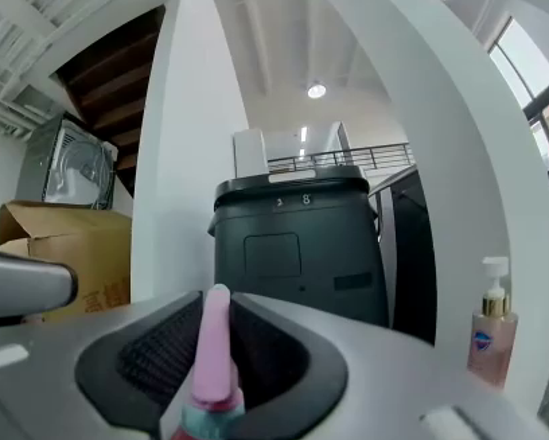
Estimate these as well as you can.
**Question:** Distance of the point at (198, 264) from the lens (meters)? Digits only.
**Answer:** 0.823

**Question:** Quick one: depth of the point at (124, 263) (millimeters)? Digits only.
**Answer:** 636

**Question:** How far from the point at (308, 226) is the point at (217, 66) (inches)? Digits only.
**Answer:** 66.0

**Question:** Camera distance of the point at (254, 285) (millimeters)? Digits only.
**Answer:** 569

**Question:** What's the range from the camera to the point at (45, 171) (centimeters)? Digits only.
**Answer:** 66.9

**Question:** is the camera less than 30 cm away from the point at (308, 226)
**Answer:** No

